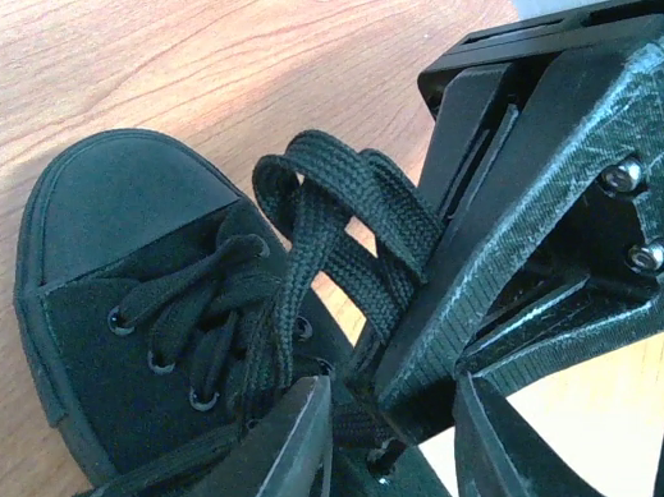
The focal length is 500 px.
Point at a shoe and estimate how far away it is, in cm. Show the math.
Location: (172, 320)
Opposite edges: (20, 331), (341, 333)
Size in pixels = √((341 - 20)² + (333 - 331)²) = 321 px
Real size ≈ 9.3 cm
Depth = focal length · real size / size in pixels = 500 · 9.3 / 321 = 14.5 cm
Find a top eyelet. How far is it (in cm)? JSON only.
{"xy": [115, 322], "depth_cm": 14.5}
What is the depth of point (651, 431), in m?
0.262
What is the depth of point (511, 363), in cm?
10.0
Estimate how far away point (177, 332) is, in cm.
14.4
